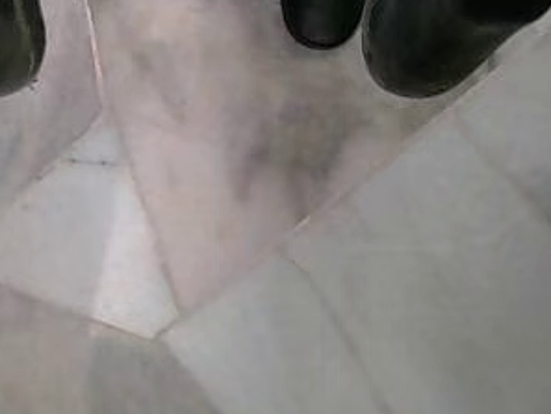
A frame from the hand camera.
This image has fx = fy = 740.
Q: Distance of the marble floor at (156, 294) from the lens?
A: Approx. 24.3 in
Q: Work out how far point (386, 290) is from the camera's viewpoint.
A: Approx. 24.8 in
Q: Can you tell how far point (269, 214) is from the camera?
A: Approx. 24.3 in
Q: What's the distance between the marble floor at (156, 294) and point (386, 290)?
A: Approx. 7.5 in
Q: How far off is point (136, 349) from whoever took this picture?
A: Approx. 24.4 in
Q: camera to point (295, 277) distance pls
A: Approx. 24.6 in
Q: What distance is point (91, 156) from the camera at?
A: Approx. 23.7 in
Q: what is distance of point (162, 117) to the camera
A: Approx. 23.7 in
